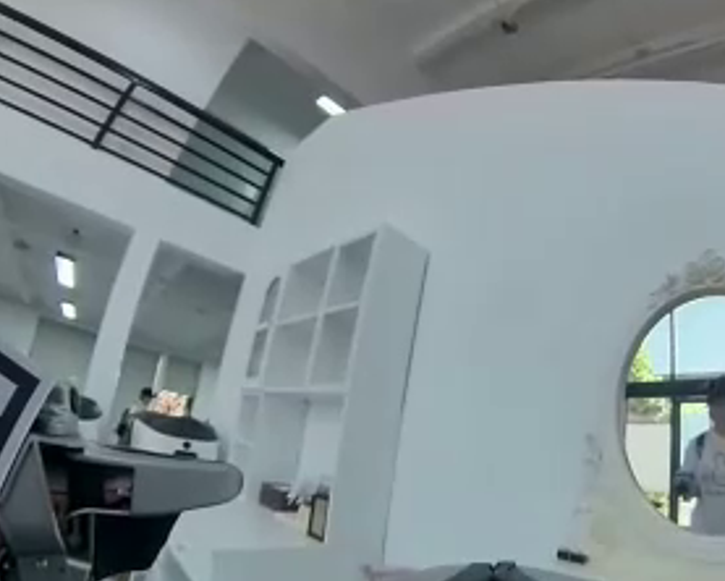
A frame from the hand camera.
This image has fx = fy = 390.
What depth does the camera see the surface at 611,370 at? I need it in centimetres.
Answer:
81.1
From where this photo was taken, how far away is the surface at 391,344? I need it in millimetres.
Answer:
1439
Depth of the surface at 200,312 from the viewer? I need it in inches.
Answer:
194.3
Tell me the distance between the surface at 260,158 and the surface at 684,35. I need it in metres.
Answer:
4.982
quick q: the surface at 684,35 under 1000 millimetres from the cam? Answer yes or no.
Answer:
no
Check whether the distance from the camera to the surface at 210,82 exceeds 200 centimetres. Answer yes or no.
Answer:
yes
